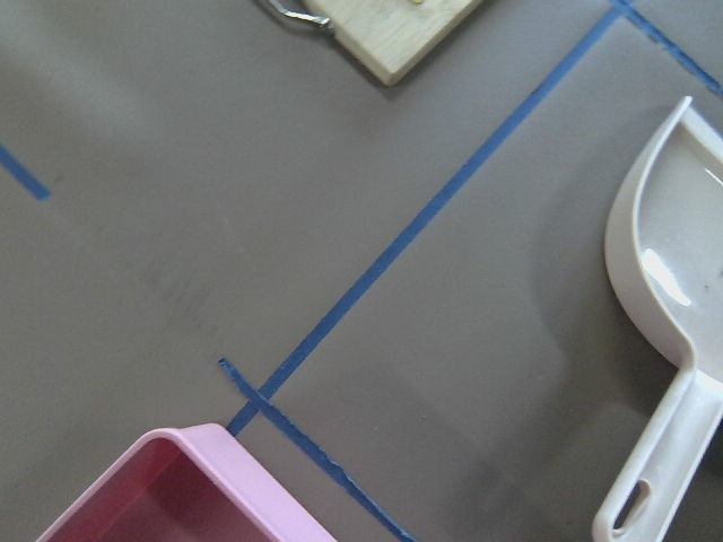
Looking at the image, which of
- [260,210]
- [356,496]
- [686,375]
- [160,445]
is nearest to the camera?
[160,445]

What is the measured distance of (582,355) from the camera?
371mm

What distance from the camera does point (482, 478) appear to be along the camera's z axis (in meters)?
0.356

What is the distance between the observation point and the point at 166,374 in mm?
356

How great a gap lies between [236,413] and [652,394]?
0.289 meters

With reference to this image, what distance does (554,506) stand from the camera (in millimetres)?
355

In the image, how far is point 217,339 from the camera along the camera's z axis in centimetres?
36.0

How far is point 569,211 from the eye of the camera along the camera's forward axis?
38.5 cm

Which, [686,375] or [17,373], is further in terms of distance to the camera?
[17,373]

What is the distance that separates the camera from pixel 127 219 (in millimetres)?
369

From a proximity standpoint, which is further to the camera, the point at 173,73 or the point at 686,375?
the point at 173,73

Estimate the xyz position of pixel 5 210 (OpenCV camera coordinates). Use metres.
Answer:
(-0.250, -0.044, 0.366)

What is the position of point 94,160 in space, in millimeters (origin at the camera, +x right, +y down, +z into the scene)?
(-191, -81, 374)

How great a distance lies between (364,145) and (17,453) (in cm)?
31.5

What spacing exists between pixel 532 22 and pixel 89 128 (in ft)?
1.114

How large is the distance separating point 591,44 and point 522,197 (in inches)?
5.34

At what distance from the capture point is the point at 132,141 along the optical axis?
1.236ft

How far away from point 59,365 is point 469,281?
0.287 meters

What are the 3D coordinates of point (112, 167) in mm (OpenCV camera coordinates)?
(-178, -76, 374)

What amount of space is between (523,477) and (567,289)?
0.439ft

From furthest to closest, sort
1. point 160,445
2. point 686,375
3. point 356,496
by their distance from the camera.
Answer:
1. point 356,496
2. point 686,375
3. point 160,445

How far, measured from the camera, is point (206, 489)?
34.4 centimetres

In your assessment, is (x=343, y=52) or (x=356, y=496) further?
(x=343, y=52)
